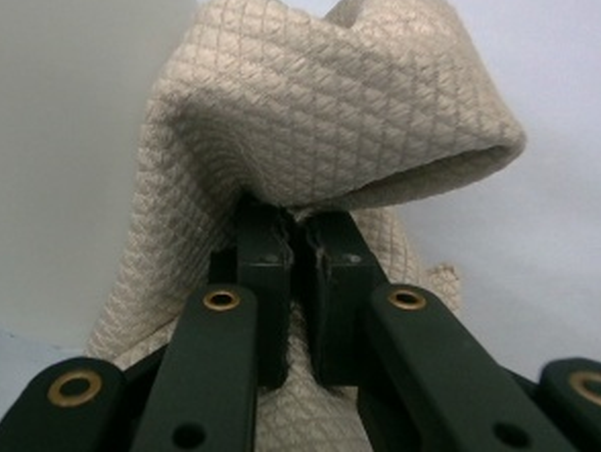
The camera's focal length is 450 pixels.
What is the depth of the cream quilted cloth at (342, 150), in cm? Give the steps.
Real span ≈ 6.7 cm
Endpoints: (136, 186), (515, 121)
Span in the image = √((515 - 136)² + (186 - 121)²) = 385 px
Depth = focal length × real span / span in the image = 450 × 6.7 / 385 = 7.8 cm
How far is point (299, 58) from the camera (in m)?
0.069
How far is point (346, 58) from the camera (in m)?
0.068
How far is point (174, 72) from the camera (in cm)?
7.5
